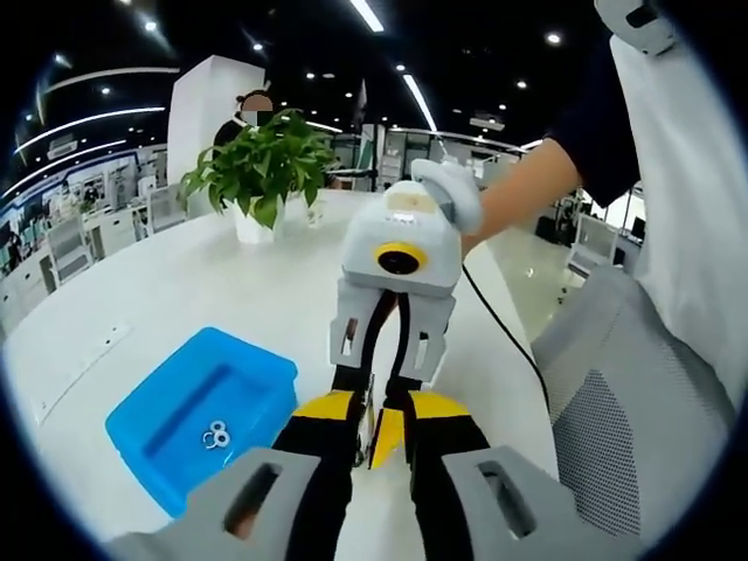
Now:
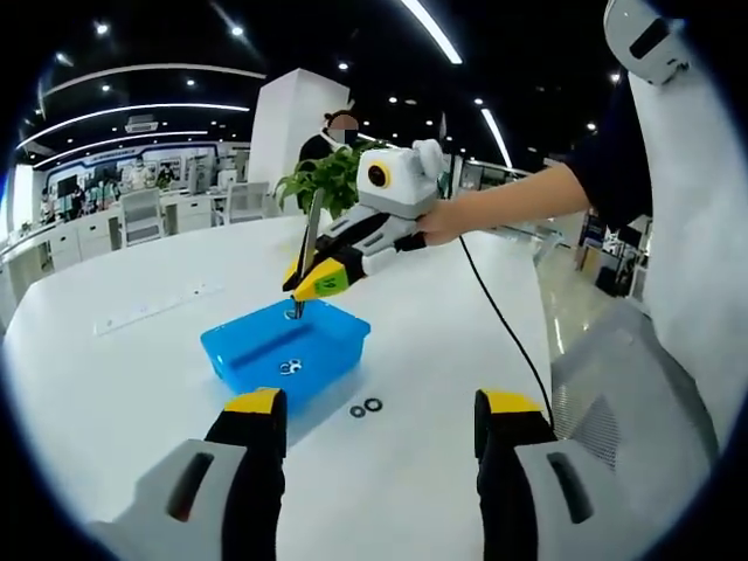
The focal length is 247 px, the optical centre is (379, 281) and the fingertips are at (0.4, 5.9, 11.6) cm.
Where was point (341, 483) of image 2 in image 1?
out of view
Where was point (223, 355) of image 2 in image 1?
[133, 440]
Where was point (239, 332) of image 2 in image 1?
[147, 400]
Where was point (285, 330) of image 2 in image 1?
[199, 380]
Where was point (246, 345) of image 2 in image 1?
[157, 416]
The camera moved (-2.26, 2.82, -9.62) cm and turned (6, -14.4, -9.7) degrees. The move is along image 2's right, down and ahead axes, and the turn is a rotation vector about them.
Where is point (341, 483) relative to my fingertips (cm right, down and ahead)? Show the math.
Same point in image 1: out of view, so can't triangulate
Depth by eye ≈ 14.9 cm
Right of the camera ≈ -3.0 cm
Down from the camera ≈ 16.3 cm
From the fingertips = (right, down, depth) - fingertips = (-3.0, 16.3, 14.9) - (0.4, 5.9, 11.6) = (-3.4, 10.4, 3.3) cm
Is that point where the fingertips would close? no
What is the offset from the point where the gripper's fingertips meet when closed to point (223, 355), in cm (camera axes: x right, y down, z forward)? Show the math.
Same point in image 1: (133, 440)
Lens distortion: too large to triangulate
Depth by eye ≈ 23.8 cm
Right of the camera ≈ -18.2 cm
Down from the camera ≈ 8.7 cm
From the fingertips = (right, down, depth) - fingertips = (-18.2, 8.7, 23.8) - (0.4, 5.9, 11.6) = (-18.6, 2.8, 12.2) cm
Is that point where the fingertips would close? no
